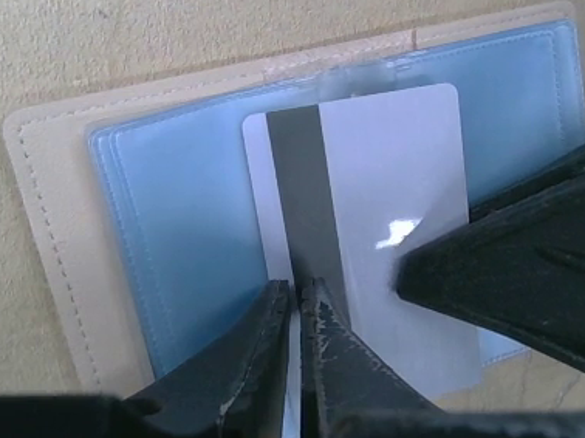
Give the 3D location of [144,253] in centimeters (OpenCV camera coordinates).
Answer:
(-3.4, 0.8, 14.3)

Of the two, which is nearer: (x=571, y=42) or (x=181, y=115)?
(x=181, y=115)

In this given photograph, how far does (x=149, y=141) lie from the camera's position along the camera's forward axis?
5.46 inches

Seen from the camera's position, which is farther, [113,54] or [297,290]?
[297,290]

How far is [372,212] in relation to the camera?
0.152 m

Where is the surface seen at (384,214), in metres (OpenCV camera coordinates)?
(0.024, -0.001, 0.153)

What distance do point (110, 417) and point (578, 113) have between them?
0.187 m

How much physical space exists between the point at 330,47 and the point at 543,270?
7.6 cm

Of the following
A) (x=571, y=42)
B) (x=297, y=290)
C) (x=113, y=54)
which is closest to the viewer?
(x=113, y=54)

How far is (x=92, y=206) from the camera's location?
0.449 ft

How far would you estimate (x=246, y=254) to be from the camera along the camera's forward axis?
0.500ft

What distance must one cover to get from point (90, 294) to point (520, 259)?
0.101 metres

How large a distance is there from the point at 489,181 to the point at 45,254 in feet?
0.399

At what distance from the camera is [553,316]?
5.61 inches

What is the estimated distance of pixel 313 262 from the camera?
0.154 metres

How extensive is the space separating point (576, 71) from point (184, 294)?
0.137 metres

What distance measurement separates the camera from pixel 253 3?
0.142 m

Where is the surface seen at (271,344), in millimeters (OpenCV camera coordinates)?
(-3, 21, 103)

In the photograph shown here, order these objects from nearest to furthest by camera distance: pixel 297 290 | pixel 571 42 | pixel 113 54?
pixel 113 54
pixel 297 290
pixel 571 42

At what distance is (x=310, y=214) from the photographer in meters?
0.151

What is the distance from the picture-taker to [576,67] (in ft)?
0.600

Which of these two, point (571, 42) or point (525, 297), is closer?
point (525, 297)

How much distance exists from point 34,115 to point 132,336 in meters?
0.055
